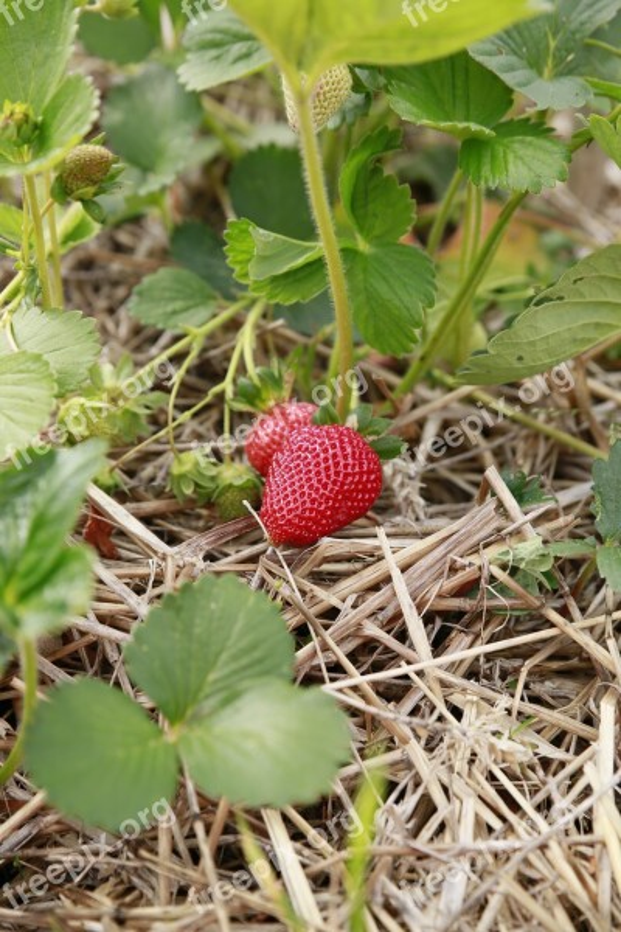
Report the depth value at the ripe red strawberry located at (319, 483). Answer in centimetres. Roughly 48.0 centimetres.
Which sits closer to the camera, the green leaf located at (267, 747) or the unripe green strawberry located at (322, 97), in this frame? The green leaf is the nearer one.
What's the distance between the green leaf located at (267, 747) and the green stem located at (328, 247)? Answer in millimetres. Somewhere around 150 millimetres.
